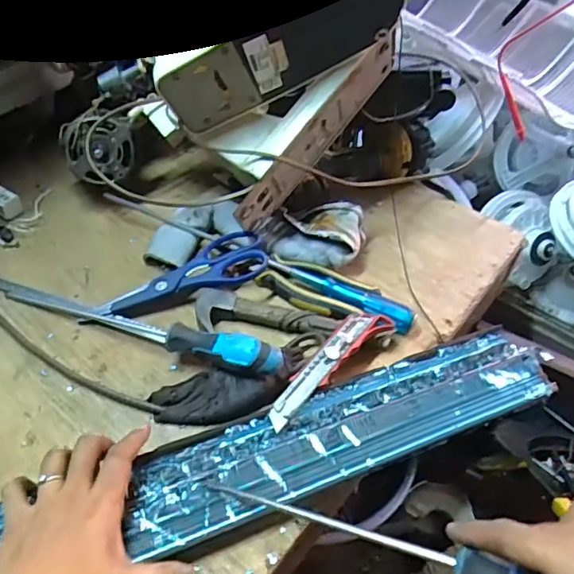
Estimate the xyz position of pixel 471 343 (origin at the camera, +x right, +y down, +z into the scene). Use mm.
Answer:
(183, 56, 538)

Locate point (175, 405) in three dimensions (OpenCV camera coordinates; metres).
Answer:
(-0.101, 0.107, 0.490)

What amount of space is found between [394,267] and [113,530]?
40.4 cm

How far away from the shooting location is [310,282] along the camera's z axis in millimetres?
590

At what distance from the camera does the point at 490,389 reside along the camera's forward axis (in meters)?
0.50

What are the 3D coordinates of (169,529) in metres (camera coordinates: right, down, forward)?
(-0.087, 0.180, 0.402)

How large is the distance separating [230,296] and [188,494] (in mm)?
211

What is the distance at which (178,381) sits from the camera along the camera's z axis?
51.7 cm

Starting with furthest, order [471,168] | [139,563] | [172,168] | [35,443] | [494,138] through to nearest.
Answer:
1. [471,168]
2. [494,138]
3. [172,168]
4. [35,443]
5. [139,563]

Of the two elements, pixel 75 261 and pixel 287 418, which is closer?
pixel 287 418

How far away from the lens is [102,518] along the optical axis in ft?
1.22

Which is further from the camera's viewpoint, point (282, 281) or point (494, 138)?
point (494, 138)

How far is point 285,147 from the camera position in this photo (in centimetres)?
57.3

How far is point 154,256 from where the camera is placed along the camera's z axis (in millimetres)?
599

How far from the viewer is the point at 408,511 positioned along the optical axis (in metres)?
0.72

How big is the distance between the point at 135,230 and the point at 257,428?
1.027ft

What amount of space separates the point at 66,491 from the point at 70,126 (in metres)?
0.42

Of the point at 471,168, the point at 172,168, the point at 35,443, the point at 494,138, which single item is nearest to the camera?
the point at 35,443

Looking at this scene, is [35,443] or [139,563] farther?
[35,443]

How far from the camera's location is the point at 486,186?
2.882ft

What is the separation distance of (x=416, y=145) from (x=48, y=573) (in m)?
0.60

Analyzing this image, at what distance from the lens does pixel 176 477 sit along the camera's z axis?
0.43m

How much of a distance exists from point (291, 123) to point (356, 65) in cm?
9.1
